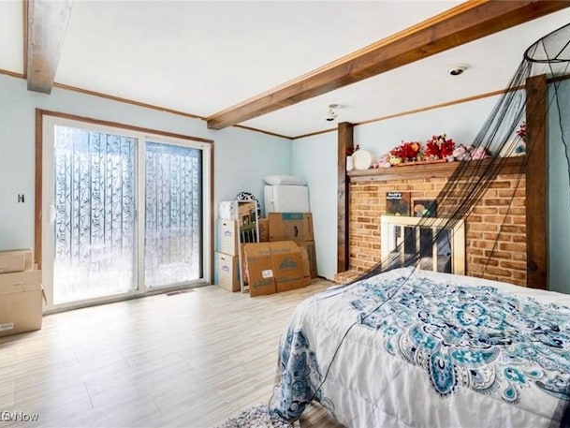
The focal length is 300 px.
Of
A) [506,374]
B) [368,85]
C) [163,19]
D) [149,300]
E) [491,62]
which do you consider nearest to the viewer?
[506,374]

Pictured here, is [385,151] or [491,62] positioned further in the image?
[385,151]

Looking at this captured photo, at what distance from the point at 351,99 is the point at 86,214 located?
3403mm

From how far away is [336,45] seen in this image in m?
2.31

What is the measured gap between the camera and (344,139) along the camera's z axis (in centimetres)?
447

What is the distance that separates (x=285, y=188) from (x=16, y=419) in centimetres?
386

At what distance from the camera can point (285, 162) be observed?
5.43 meters

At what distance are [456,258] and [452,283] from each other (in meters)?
1.11

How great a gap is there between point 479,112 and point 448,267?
1760 millimetres

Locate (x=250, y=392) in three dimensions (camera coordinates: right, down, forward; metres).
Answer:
(-0.23, 1.18, 1.96)

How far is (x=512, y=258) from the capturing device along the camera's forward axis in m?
3.04

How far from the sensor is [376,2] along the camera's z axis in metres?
1.81

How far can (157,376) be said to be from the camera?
2.10m

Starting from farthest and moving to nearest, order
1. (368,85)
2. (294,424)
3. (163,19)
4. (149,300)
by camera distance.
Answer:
(149,300) → (368,85) → (163,19) → (294,424)

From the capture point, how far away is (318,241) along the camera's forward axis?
16.6 ft

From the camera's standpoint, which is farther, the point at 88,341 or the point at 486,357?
the point at 88,341

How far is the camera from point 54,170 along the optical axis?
324cm

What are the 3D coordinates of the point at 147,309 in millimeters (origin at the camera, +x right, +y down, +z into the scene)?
(-1589, 1102, 3414)

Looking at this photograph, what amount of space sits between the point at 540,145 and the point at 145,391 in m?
3.64

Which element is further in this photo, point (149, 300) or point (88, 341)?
point (149, 300)

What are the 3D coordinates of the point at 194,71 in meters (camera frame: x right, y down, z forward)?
(-0.85, -1.33, 2.77)

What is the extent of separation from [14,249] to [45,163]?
928 millimetres

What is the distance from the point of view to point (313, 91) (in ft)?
9.46
